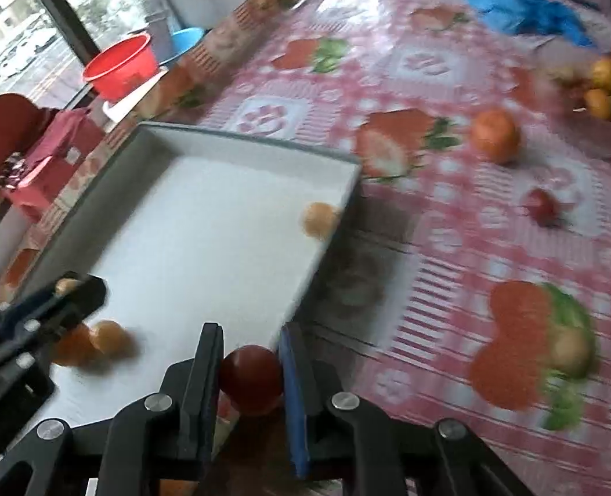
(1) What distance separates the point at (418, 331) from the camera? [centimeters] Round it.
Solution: 19 cm
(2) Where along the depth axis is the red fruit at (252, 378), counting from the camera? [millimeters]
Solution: 104 mm
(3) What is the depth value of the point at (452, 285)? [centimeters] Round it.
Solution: 20 cm
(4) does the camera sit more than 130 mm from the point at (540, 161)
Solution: yes
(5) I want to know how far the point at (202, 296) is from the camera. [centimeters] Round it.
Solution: 23 cm
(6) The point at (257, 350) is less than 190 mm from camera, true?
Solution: yes
